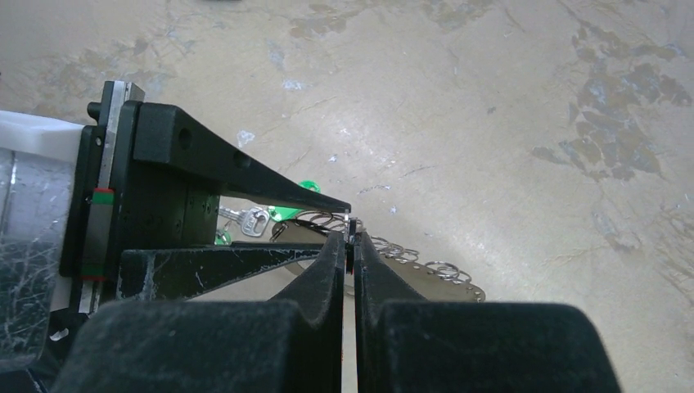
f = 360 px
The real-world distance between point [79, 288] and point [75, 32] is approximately 14.7 in.
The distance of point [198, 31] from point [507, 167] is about 13.1 in.
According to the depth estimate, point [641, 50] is 13.9 in from the camera.
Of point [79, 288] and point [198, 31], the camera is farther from point [198, 31].
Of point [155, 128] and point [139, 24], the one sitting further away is point [139, 24].
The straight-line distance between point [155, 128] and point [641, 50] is 17.6 in.
